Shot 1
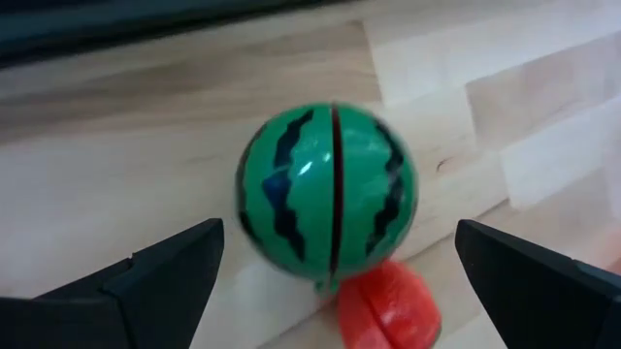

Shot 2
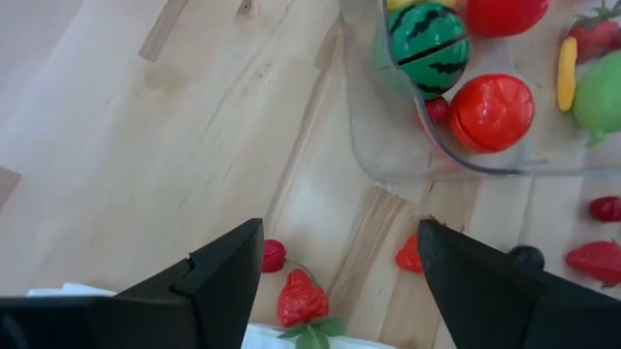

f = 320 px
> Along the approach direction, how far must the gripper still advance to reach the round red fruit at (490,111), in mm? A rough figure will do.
Roughly 112 mm.
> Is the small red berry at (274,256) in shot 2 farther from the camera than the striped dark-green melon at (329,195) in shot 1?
Yes.
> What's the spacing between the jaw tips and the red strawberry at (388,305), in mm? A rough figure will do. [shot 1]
Roughly 40 mm.
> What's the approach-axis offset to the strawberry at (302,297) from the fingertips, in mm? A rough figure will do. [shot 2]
Roughly 52 mm.
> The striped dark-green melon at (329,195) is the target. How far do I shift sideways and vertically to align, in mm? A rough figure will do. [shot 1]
6 mm to the left / 21 mm up.
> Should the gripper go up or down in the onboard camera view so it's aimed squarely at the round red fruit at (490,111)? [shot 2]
Up.
